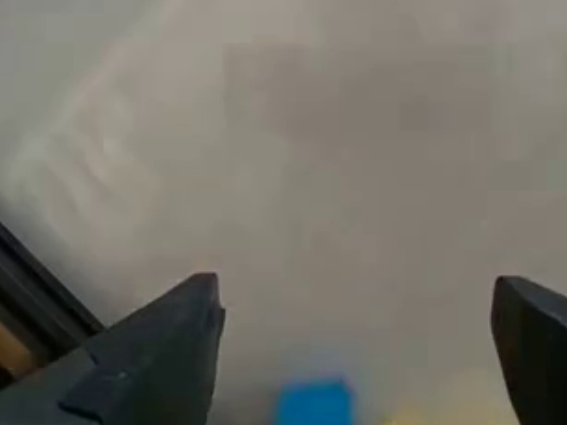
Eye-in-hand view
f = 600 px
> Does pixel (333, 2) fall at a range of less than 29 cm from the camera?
yes
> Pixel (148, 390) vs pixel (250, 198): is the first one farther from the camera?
no
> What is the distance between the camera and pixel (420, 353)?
Around 24.6 cm.
